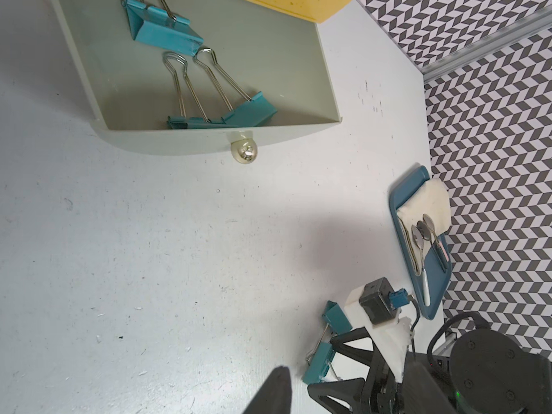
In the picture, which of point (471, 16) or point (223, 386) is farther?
point (471, 16)

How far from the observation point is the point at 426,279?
0.57 m

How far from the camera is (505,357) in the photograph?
0.549 ft

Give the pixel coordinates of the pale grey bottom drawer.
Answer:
[173,142]

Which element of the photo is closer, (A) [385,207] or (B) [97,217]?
(B) [97,217]

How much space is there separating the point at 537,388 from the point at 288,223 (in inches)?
11.18

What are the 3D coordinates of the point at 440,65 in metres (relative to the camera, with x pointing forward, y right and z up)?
(0.744, 0.486, 0.393)

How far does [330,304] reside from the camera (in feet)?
1.27

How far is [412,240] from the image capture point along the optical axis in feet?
1.83

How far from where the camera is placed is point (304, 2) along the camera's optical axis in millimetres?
255

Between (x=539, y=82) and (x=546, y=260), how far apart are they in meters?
0.41

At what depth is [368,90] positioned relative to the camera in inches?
21.67

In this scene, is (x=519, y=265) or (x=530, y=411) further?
(x=519, y=265)

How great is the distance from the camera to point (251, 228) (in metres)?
0.33

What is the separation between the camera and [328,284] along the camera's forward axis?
0.40 metres

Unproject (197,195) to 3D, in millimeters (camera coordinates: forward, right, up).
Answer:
(299, -74, 9)

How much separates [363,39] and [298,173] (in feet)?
1.20

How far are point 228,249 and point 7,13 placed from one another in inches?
8.79
